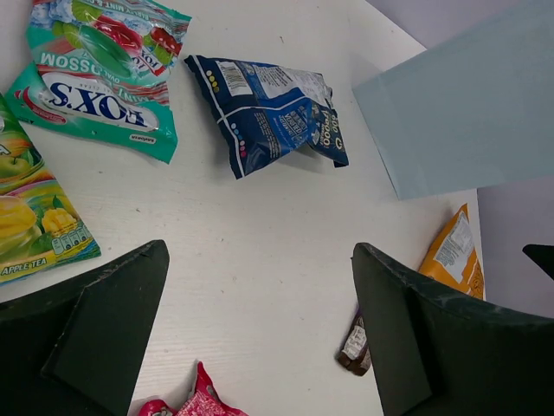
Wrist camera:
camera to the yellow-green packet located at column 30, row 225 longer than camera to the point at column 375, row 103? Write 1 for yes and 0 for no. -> 0
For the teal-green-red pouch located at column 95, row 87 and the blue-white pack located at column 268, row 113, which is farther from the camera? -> blue-white pack
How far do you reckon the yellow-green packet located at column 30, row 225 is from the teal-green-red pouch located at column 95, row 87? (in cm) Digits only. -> 12.2
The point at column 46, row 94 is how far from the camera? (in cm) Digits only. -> 26.3
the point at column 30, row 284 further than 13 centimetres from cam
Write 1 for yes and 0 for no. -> 1
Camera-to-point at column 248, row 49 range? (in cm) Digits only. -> 43.1
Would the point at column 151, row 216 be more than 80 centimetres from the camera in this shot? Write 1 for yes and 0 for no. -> 0
